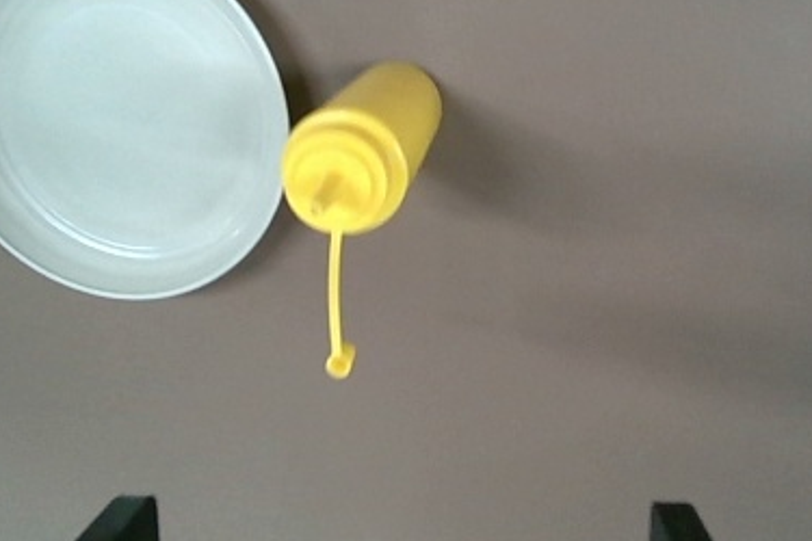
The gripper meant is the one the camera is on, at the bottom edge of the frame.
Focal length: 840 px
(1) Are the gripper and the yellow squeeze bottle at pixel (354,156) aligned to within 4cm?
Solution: no
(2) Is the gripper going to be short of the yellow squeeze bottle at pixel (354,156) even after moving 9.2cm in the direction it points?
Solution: yes
